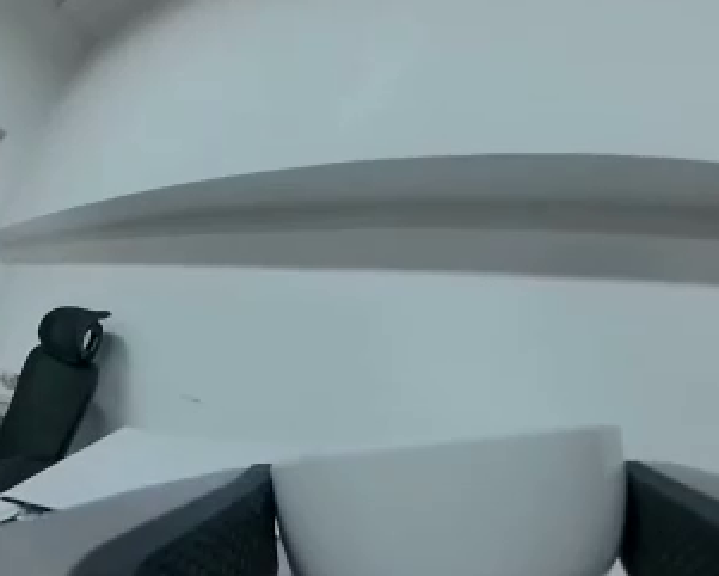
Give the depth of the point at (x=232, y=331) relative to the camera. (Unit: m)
Maybe 0.901 m.
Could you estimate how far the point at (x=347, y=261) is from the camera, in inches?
Roughly 32.1 in.
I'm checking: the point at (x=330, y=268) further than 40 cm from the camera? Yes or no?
Yes
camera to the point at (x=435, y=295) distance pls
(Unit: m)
It's roughly 0.701 m from the lens.
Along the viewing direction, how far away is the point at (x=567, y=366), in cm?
The point at (x=567, y=366) sits about 55.2 cm away.
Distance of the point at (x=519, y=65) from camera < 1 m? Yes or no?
Yes
